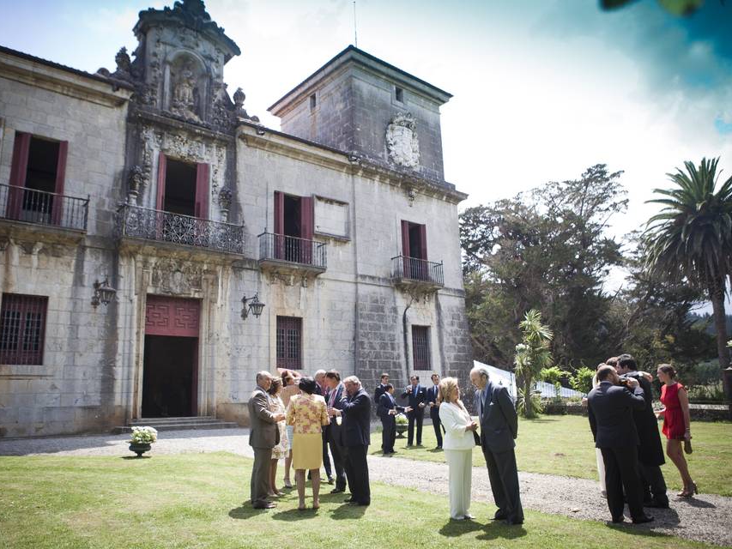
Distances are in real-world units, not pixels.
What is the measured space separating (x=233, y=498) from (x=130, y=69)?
45.0 feet

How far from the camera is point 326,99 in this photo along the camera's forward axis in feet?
70.6

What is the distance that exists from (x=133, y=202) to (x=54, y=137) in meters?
2.56

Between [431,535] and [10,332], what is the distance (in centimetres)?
1174

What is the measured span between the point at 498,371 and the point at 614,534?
2237 centimetres

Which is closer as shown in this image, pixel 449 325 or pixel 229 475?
pixel 229 475

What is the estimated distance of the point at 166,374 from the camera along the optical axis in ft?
63.9

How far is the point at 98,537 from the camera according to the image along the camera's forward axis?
15.1ft

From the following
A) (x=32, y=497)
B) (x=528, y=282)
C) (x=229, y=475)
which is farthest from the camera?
(x=528, y=282)

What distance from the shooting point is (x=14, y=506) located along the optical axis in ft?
17.6

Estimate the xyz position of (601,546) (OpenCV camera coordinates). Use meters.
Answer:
(2.07, 2.40, 4.54)

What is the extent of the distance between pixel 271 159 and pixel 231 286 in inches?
192

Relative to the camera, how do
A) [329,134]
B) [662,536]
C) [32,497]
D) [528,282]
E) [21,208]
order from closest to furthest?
[662,536] < [32,497] < [21,208] < [329,134] < [528,282]

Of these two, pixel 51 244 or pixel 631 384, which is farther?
pixel 51 244

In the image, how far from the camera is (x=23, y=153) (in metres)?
12.9

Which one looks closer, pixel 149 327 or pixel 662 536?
pixel 662 536

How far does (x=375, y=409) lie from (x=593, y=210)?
2161cm

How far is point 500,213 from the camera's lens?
3443cm

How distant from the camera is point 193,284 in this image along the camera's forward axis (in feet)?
48.9

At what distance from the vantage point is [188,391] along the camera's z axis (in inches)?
714

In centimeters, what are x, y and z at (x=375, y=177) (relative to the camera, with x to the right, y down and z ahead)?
(36, -388, 2026)

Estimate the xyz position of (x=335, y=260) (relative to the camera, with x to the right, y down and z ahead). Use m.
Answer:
(-1.10, -0.51, 18.43)

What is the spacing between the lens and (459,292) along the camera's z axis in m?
22.3
